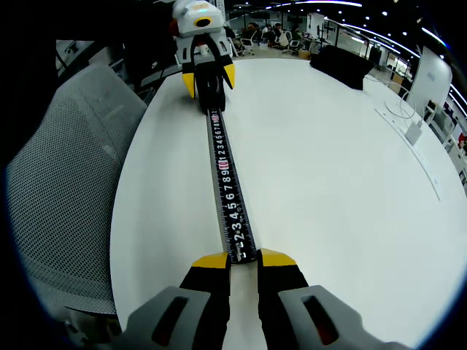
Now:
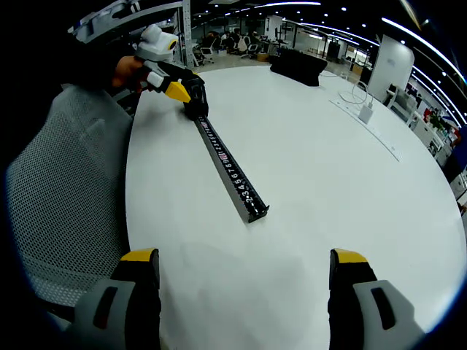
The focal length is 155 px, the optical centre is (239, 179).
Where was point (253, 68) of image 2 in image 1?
[293, 62]
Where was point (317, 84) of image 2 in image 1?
[361, 88]
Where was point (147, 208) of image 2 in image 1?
[132, 220]
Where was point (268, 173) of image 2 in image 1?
[287, 205]
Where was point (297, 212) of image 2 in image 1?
[310, 269]
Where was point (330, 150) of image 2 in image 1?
[374, 178]
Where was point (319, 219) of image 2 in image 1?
[336, 281]
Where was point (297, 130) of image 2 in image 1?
[336, 144]
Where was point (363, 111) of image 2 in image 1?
[411, 129]
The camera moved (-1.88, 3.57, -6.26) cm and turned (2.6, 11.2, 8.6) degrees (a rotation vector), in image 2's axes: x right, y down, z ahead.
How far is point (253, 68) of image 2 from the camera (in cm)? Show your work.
Match in image 1: (293, 62)
Lens distortion: too large to triangulate
Depth ≈ 58.6 cm
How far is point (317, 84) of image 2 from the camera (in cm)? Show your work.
Match in image 1: (361, 88)
Lens distortion: too large to triangulate
Depth ≈ 48.1 cm
